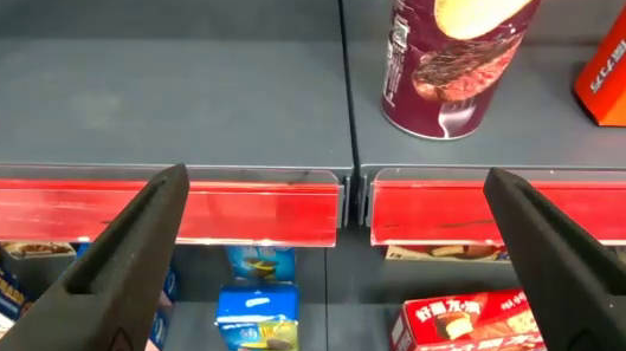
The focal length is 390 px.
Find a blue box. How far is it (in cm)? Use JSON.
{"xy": [257, 309], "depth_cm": 42.8}
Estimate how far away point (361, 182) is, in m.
0.22
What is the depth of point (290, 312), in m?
0.43
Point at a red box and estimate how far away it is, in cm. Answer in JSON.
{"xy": [468, 330], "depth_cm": 43.7}
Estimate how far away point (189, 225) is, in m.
0.23
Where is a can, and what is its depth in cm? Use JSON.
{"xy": [462, 17], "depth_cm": 17.1}
